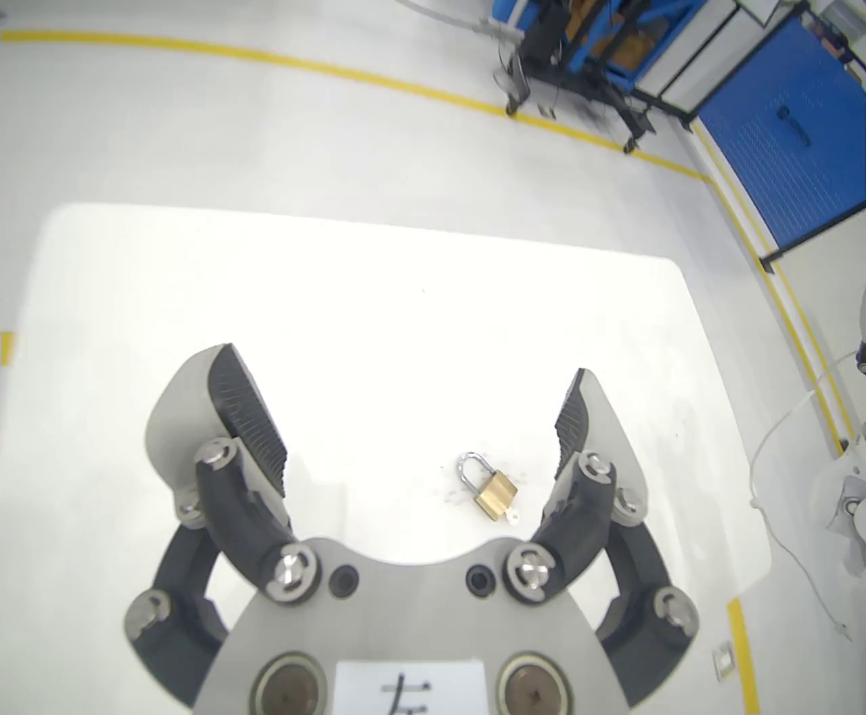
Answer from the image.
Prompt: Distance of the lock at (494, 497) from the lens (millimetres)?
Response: 356 mm

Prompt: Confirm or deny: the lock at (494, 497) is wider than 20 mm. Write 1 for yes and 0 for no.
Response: 1

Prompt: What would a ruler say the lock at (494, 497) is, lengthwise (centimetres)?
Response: 10.0 cm

